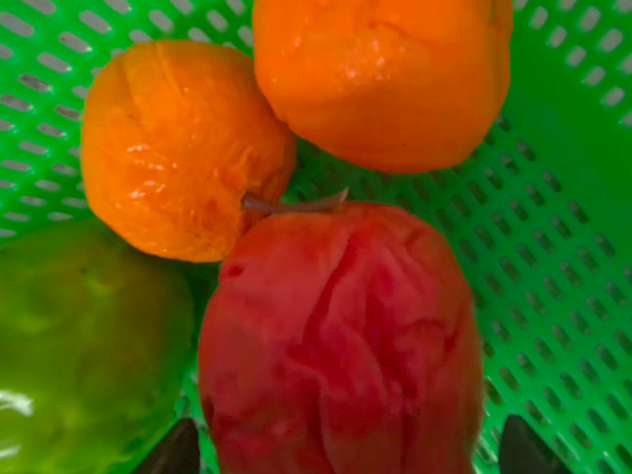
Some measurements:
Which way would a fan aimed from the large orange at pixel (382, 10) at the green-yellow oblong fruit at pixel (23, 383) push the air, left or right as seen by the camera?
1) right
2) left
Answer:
2)
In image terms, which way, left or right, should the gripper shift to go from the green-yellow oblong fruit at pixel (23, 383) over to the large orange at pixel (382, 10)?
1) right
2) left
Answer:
1)
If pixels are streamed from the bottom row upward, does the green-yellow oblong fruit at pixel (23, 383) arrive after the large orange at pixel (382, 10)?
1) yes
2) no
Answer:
2)
